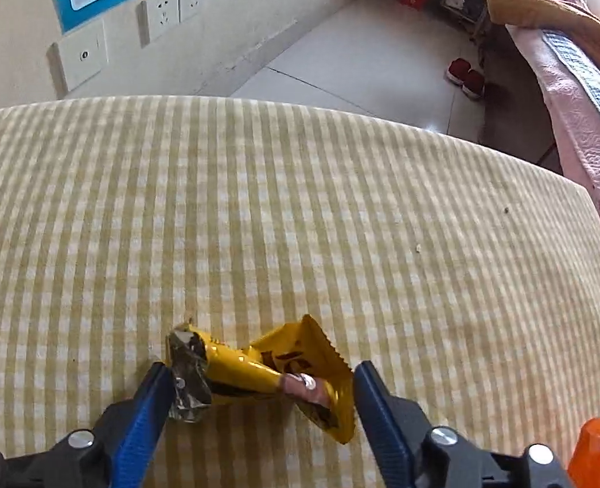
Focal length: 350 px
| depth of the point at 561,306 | 0.19 m |
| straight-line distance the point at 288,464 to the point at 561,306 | 0.20 m |
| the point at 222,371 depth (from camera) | 0.09 m |
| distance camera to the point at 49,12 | 0.28 m |
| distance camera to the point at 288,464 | 0.11 m |
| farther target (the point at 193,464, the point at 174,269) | The point at 174,269 |
